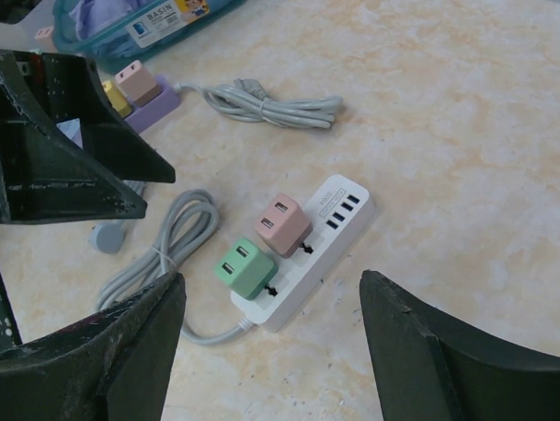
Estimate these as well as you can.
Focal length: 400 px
Input: Hand placement for shoving the white power strip toward the gripper: right or left side of it, from the camera's view?
Output: right
Input: Nudge the green plug at (245, 269) a little leftward in the picture: are the white power strip and the green plug at (245, 269) then closer together or further apart?
Output: further apart
